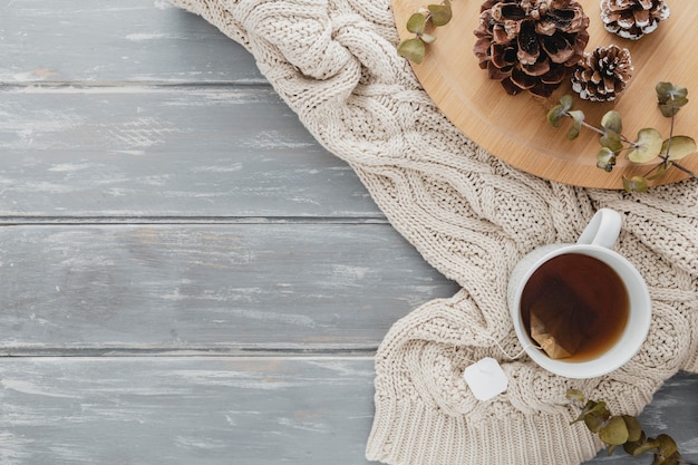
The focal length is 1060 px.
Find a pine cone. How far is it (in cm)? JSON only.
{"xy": [602, 74], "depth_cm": 68.7}
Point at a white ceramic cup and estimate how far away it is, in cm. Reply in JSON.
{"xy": [628, 275], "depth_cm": 69.7}
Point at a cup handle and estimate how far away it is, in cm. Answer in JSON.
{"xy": [602, 229], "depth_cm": 67.4}
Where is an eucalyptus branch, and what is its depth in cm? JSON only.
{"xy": [643, 138], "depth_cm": 67.9}
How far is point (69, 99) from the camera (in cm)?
76.7
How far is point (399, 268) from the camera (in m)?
0.767
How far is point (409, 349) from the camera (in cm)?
76.0
